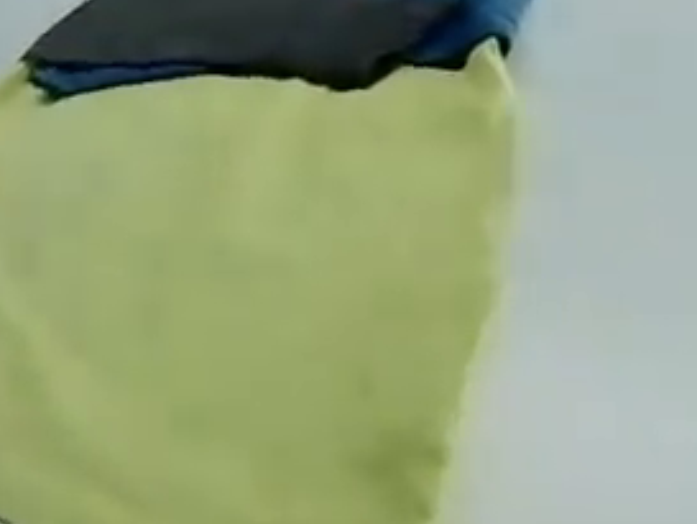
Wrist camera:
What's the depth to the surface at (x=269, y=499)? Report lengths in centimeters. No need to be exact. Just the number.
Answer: 12
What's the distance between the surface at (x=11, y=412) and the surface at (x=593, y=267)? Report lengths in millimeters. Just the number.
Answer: 196
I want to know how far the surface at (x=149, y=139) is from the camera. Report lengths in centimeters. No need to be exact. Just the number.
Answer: 23
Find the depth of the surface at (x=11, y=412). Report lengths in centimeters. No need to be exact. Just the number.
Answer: 15
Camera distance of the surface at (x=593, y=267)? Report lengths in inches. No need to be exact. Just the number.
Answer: 6
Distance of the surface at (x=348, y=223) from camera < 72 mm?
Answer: No
